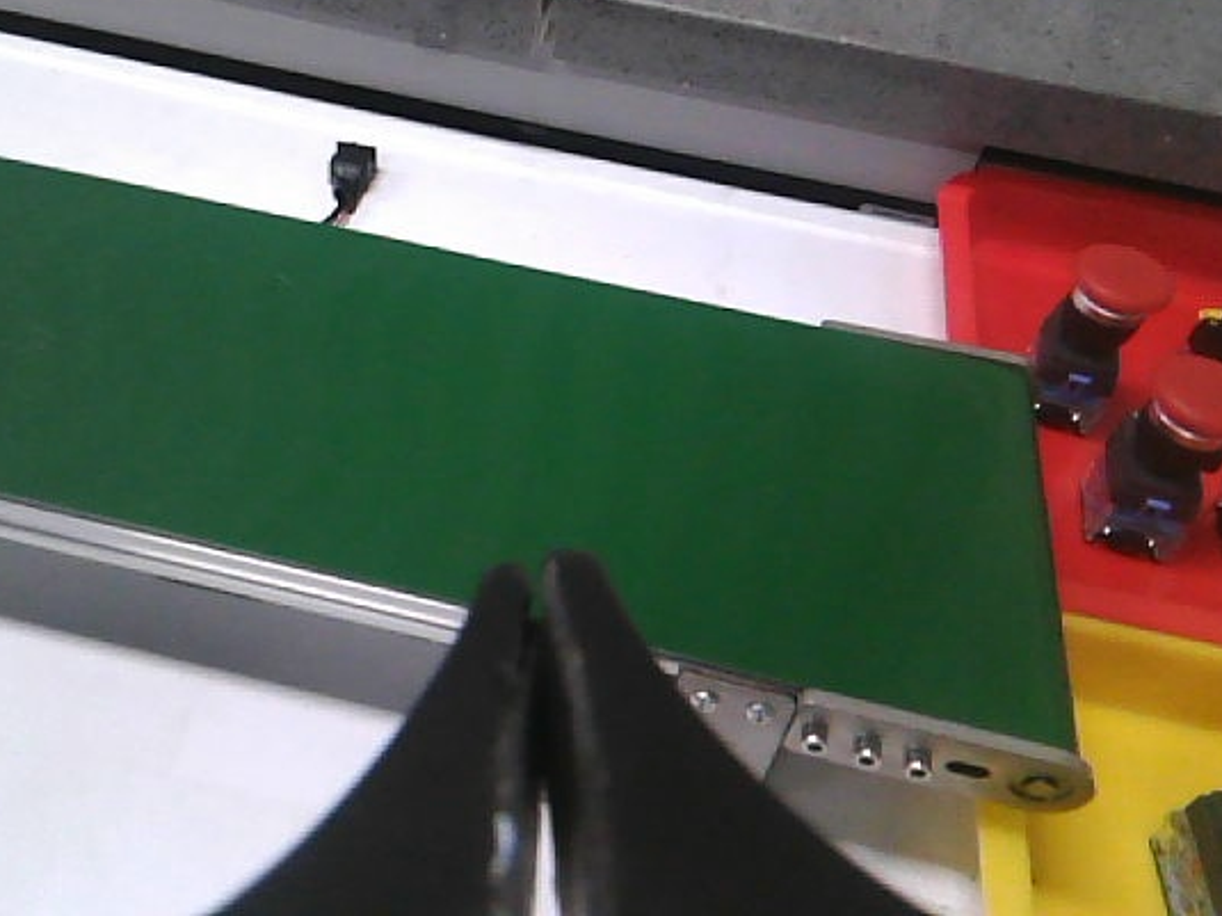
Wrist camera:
Q1. Can you tell whether the red button at 1122,277 is broader than 16 mm? True or false?
A1. true

Q2. Is the red button at 1122,277 farther from the camera than the red tray at 1017,229, or is it the other way around?
A2. the red tray

